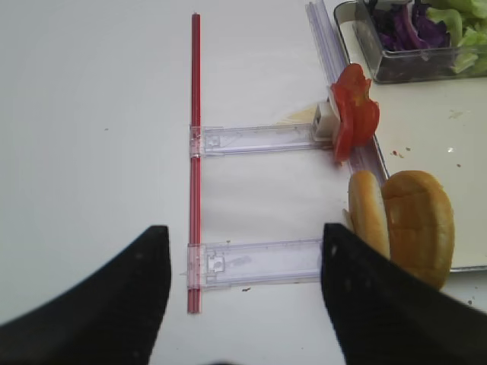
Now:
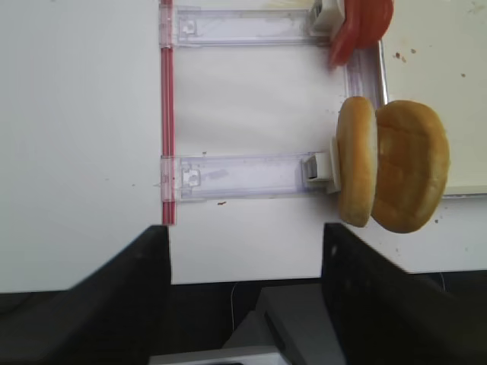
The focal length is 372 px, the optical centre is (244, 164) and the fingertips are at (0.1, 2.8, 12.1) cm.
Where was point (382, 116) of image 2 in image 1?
[386, 189]
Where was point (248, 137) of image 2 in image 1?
[268, 225]
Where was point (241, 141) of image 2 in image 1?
[262, 230]
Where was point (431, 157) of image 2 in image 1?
[434, 207]
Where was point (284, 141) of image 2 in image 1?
[300, 228]
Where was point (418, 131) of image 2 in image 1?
[417, 189]
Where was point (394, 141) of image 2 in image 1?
[401, 207]
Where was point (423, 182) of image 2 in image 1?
[433, 233]
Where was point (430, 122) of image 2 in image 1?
[426, 179]
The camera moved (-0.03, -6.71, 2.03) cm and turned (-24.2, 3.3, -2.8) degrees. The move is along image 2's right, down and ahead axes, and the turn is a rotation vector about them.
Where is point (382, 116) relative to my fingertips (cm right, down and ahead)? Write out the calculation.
In image 1: (386, 189)
Lens distortion: small
With the camera's turn undone = (386, 189) rotated by (24.2, -3.3, 2.8) degrees = (372, 34)
Disparity in y = 34 - 116 = -82 px
Pixels from centre = 34 - 164 = -130 px
Depth = (focal length * move down - pixels from centre * move ahead) / disparity = (372 * (-6.71) - (-130) * 2.03) / (-82) = (-2496.12 - (-263.9)) / (-82) = -2232.22 / (-82) = 27.2 cm
Right of the camera = (x - centre x) * depth / focal length = (382 - 244) * 27.2 / 372 = 10.1 cm
Down from the camera = (y - centre y) * depth / focal length = (116 - 164) * 27.2 / 372 = -3.5 cm
Offset = (right, down, depth) - fingertips = (10.1, -3.5, 27.2) - (0.1, 2.8, 12.1) = (10.0, -6.3, 15.1) cm
Between the fingers? no
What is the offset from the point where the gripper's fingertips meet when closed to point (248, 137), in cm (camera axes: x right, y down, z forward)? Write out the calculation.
In image 1: (268, 225)
Lens distortion: small
With the camera's turn undone = (268, 225) rotated by (24.2, -3.3, 2.8) degrees = (247, 66)
Disparity in y = 66 - 137 = -71 px
Pixels from centre = 66 - 164 = -98 px
Depth = (focal length * move down - pixels from centre * move ahead) / disparity = (372 * (-6.71) - (-98) * 2.03) / (-71) = (-2496.12 - (-198.94)) / (-71) = -2297.18 / (-71) = 32.4 cm
Right of the camera = (x - centre x) * depth / focal length = (248 - 244) * 32.4 / 372 = 0.3 cm
Down from the camera = (y - centre y) * depth / focal length = (137 - 164) * 32.4 / 372 = -2.4 cm
Offset = (right, down, depth) - fingertips = (0.3, -2.4, 32.4) - (0.1, 2.8, 12.1) = (0.2, -5.2, 20.3) cm
Between the fingers? no
